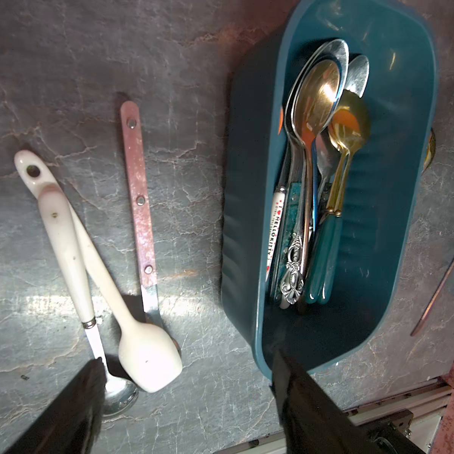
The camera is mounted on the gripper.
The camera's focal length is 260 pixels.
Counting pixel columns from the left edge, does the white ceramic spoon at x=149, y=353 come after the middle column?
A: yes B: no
B: no
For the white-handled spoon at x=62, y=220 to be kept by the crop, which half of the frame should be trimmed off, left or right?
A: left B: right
B: right
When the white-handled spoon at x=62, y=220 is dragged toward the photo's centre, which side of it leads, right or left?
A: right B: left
A: right
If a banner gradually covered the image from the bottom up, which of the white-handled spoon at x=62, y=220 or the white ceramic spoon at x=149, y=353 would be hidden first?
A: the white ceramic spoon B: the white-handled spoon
A: the white ceramic spoon
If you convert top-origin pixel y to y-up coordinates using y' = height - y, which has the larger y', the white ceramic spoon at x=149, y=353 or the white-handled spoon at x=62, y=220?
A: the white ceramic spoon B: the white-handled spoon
B: the white-handled spoon
